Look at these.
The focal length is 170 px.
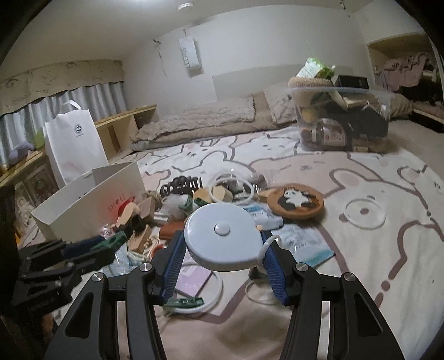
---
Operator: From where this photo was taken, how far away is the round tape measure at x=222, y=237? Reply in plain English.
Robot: Close to 108mm.
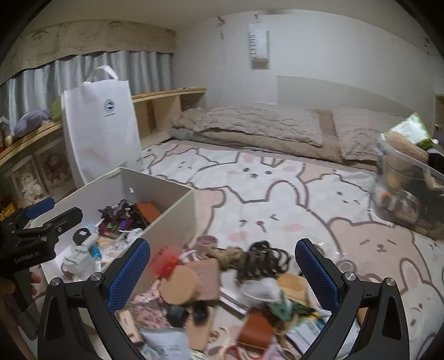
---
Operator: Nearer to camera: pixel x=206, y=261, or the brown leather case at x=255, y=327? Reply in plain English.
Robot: The brown leather case at x=255, y=327, it seems.
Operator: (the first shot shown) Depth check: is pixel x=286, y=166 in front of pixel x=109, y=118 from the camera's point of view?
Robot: yes
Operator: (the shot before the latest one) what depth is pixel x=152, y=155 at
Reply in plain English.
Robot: Roughly 844mm.
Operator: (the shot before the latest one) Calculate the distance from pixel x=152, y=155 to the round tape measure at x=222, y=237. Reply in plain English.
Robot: Around 854mm, point to point.
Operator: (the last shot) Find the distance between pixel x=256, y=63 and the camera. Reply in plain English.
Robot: 935mm, roughly.
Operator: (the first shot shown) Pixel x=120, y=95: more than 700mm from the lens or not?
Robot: yes
